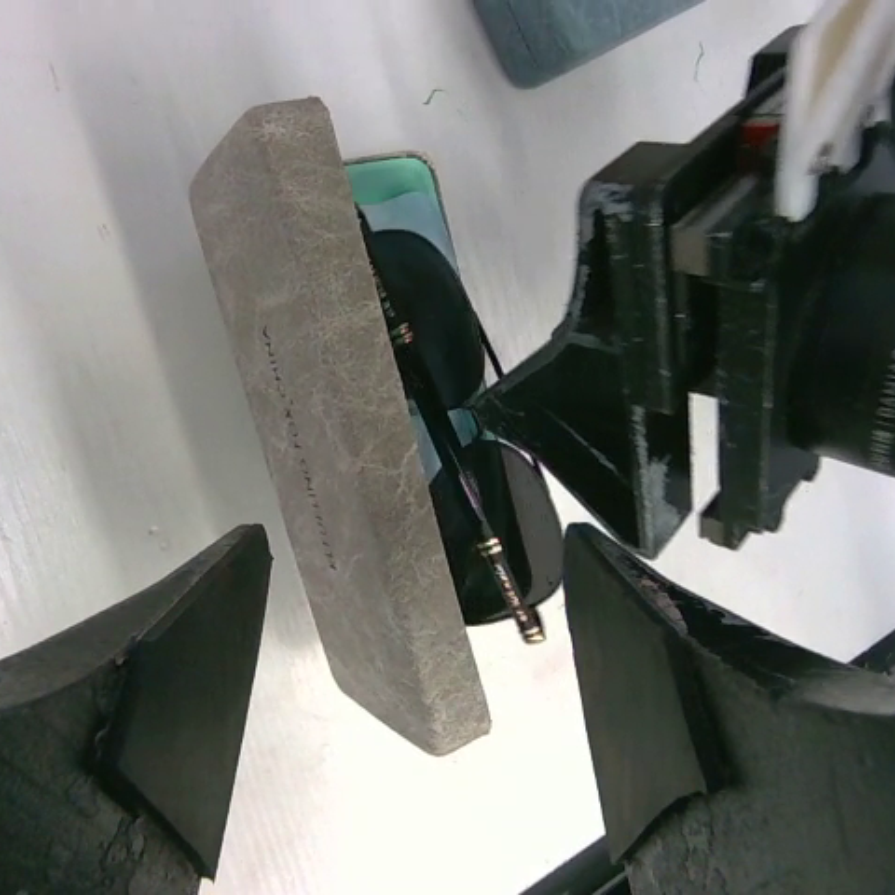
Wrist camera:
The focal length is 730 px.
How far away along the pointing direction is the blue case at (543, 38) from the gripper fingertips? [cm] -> Something like 18.4 centimeters.
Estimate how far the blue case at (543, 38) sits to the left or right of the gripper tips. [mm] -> It's 45 millimeters to the right.
